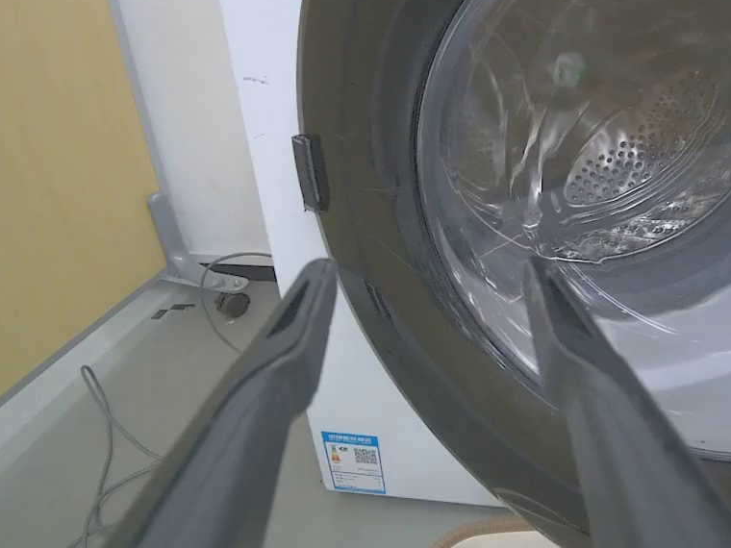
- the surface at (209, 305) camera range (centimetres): 113.2
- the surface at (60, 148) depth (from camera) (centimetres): 86.6
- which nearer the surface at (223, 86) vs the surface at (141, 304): surface at (223, 86)
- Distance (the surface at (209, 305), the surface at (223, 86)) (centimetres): 48.2
